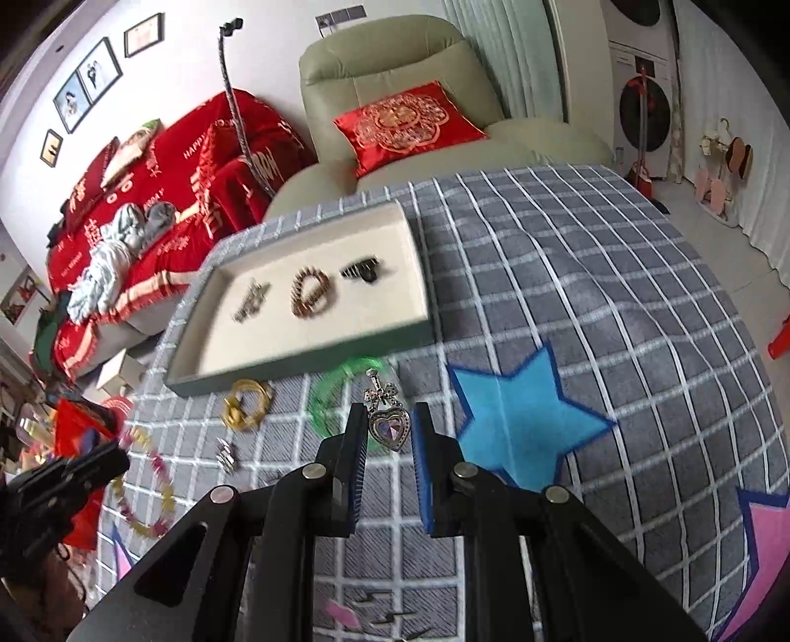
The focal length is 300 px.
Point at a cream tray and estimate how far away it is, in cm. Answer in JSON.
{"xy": [366, 319], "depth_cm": 28.0}
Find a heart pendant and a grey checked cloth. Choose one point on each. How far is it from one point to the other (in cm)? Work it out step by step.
Heart pendant: pixel (390, 424), depth: about 12.8 cm
Grey checked cloth: pixel (561, 255), depth: about 25.9 cm
Offset in the image plane: about 21.0 cm
Depth offset = 25.9 - 12.8 = 13.1 cm
Straight-line distance = sqrt(offset in the image plane^2 + depth offset^2) = sqrt(21.0^2 + 13.1^2) = 24.8 cm
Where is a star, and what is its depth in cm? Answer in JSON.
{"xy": [519, 428], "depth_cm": 18.3}
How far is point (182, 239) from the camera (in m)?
0.955
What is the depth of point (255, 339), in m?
0.307
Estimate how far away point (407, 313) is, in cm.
27.2
